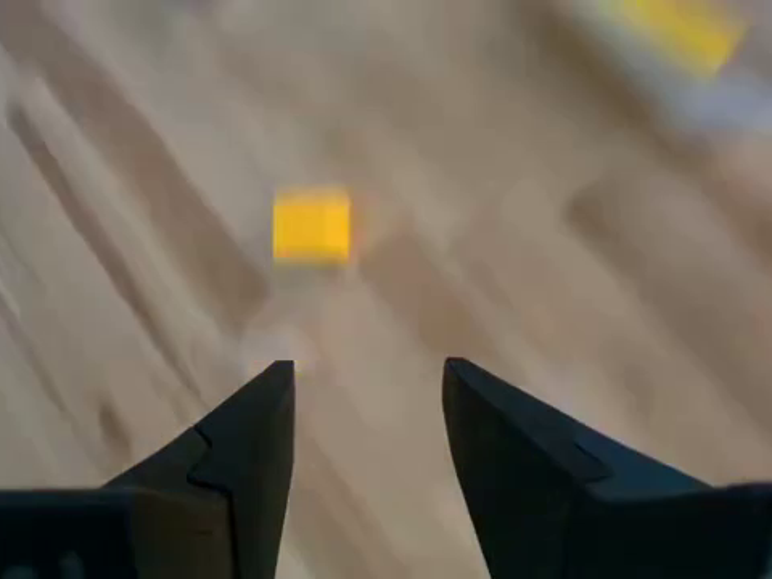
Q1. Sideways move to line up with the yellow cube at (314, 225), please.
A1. It comes to 1.6 centimetres to the left.

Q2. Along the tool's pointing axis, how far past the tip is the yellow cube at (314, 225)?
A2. Close to 15.0 centimetres.

